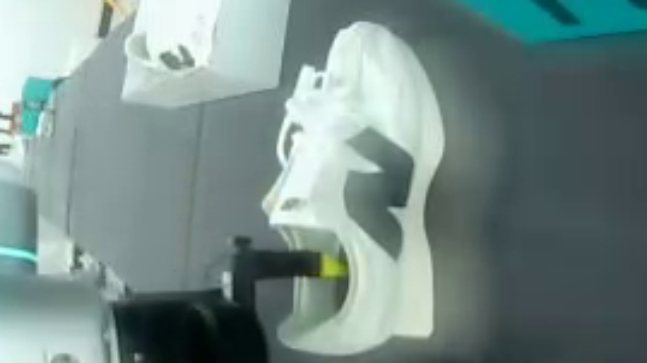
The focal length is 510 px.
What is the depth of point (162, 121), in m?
0.934
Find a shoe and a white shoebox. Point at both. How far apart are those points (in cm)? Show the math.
Shoe: at (359, 140), depth ≈ 40.0 cm
White shoebox: at (188, 20), depth ≈ 67.8 cm
Gap across the image ≈ 32.2 cm
Depth gap = 67.8 - 40.0 = 27.8 cm
Total distance = sqrt(gap across the image^2 + depth gap^2) = sqrt(32.2^2 + 27.8^2) = 42.5 cm
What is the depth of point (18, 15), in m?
3.801
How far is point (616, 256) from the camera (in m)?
0.301
